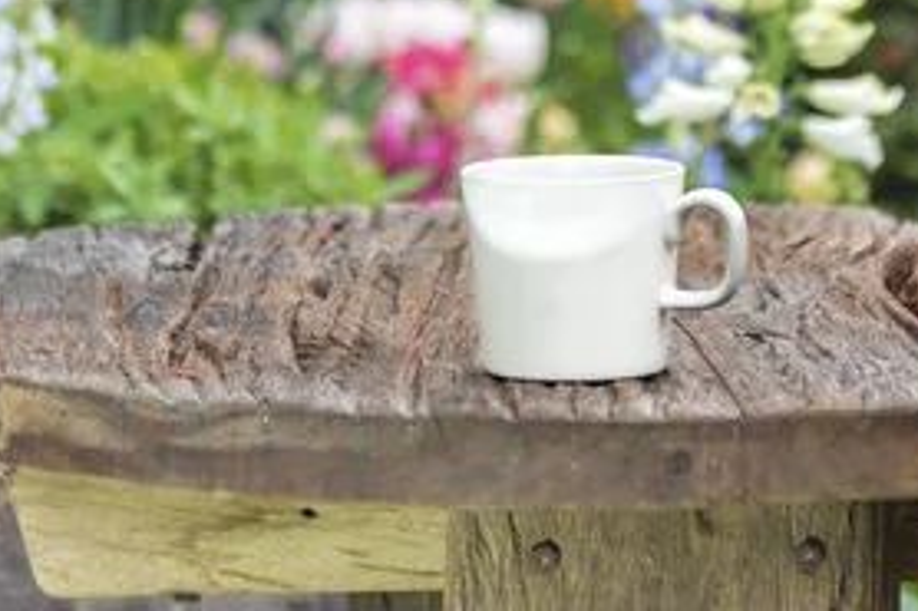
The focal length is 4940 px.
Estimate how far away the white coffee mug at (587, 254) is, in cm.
267.6
